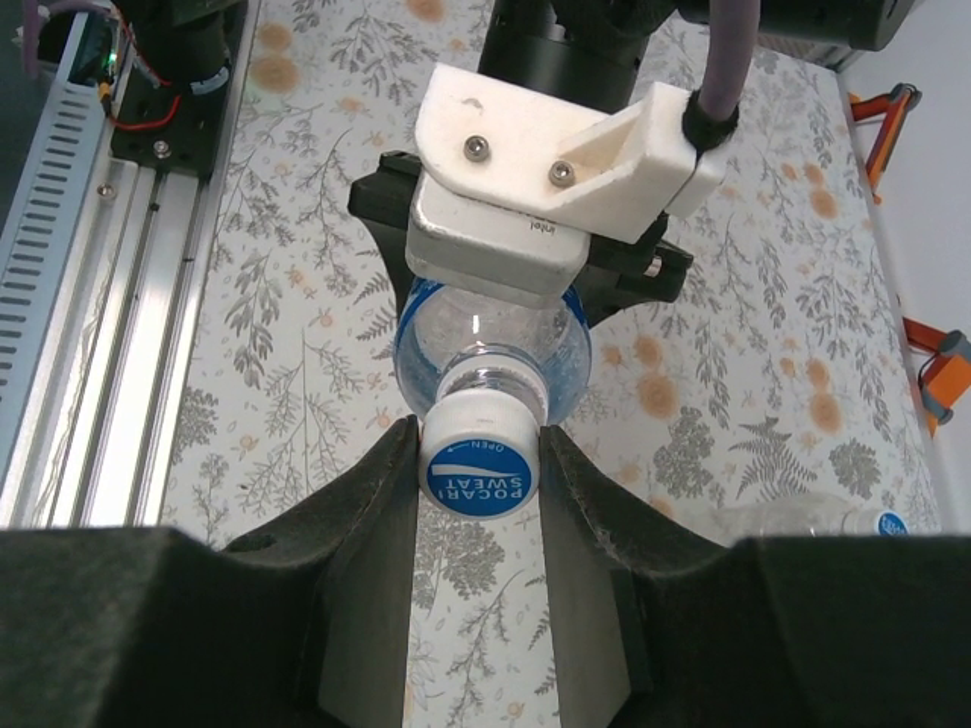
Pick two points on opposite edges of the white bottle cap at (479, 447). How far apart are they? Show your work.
Physical size ≈ 3.1 cm
Edges: (479, 389), (479, 519)
Apparent size = 519 − 389 = 130 px
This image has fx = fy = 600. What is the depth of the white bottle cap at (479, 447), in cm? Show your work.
Depth = focal length × physical size ÷ apparent size = 600 × 3.1 ÷ 130 = 14.3 cm
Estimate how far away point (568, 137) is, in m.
0.137
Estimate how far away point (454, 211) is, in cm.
13.4
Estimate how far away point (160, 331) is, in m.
0.417
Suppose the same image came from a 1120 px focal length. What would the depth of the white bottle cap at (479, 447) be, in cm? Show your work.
Depth = focal length × physical size ÷ apparent size = 1120 × 3.1 ÷ 130 = 26.7 cm
